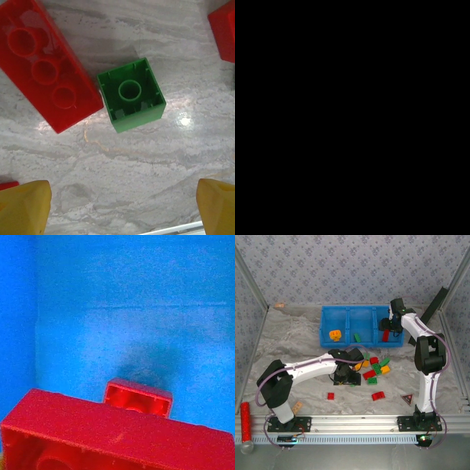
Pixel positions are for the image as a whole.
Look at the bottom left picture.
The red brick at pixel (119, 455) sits 0.026m from the gripper's fingertips.
